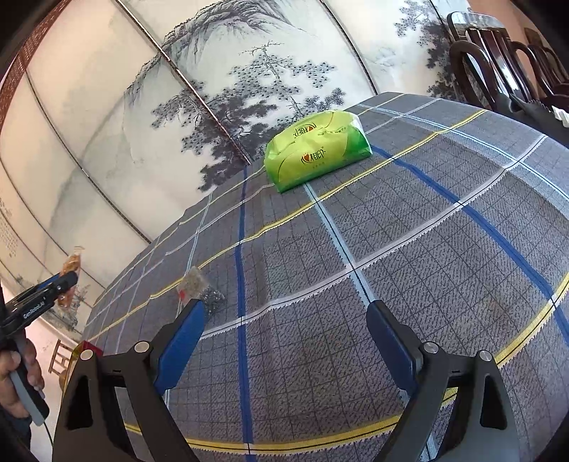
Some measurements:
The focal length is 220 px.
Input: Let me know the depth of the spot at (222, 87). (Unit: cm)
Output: ~47.8 cm
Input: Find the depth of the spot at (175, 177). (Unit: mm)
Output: ~613 mm
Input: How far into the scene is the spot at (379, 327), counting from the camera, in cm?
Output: ~8.8 cm
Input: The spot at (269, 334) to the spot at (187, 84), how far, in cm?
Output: ~63.9 cm
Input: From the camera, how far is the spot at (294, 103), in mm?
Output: ~550 mm
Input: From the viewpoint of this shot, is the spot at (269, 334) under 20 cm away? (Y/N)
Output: Y
